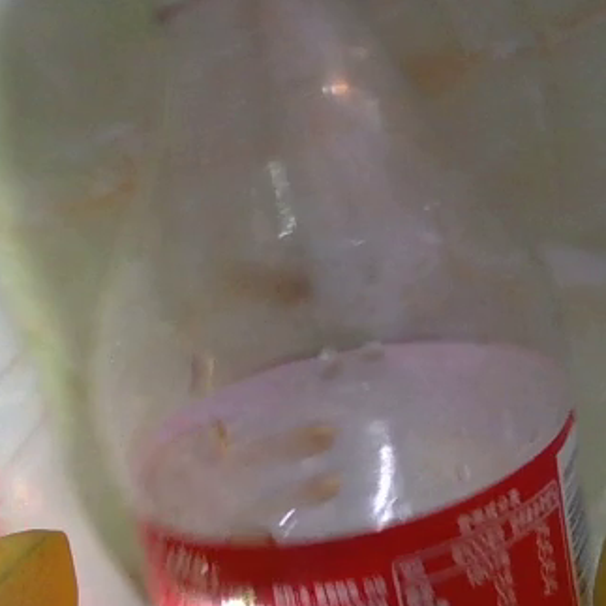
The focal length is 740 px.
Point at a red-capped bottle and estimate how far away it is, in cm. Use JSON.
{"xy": [430, 584], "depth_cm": 7.9}
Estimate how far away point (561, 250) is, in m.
0.130
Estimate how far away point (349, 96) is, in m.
0.122
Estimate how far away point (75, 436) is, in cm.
14.1
